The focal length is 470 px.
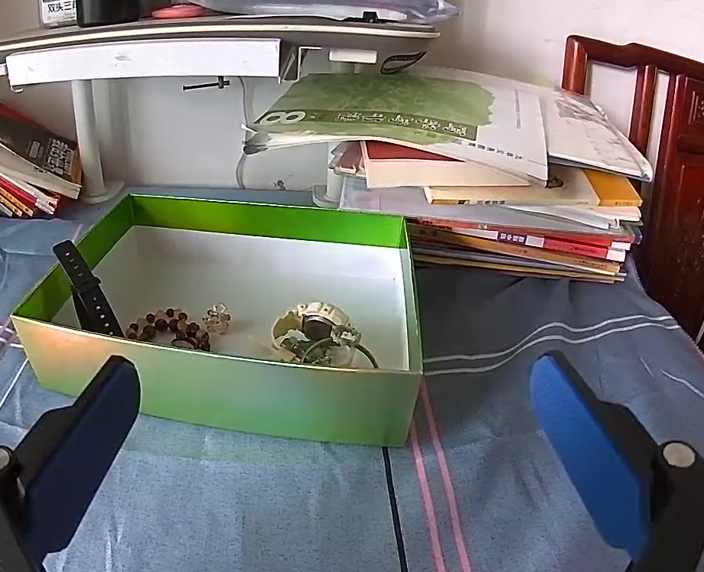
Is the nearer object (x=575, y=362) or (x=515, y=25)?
(x=575, y=362)

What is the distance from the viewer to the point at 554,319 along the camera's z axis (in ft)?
1.28

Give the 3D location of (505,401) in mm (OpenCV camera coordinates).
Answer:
(112, 87, 326)

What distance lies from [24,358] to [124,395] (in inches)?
12.60

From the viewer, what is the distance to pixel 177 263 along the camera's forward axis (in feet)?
1.46

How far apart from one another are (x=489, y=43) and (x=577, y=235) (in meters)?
0.31

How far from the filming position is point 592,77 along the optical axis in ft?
1.93

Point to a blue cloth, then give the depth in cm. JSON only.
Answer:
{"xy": [268, 531], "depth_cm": 24.5}

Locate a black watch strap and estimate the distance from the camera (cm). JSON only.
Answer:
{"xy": [90, 296], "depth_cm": 30.0}

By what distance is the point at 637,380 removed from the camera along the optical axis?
351mm

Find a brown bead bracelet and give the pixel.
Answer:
[168,323]

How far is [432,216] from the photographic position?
16.61 inches

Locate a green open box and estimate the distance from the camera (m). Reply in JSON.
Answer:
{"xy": [268, 399], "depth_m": 0.276}

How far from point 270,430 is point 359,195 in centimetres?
23.5

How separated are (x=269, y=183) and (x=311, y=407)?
45.7 centimetres

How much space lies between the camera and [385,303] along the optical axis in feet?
1.38

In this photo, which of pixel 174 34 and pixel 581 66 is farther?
pixel 581 66

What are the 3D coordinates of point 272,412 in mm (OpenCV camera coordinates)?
(-49, 80, 284)

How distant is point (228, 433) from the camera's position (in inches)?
11.84

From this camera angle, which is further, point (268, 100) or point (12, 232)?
point (268, 100)

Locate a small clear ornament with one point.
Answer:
(218, 317)

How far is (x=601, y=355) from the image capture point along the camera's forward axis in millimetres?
374
